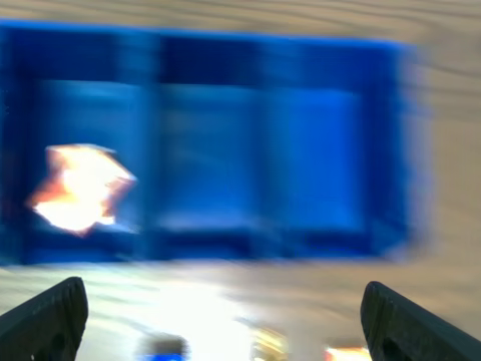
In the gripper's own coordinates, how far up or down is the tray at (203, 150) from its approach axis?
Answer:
1.3 in down
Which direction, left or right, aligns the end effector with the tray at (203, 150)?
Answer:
left
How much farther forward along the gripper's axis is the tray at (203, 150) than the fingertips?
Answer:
8.0 in
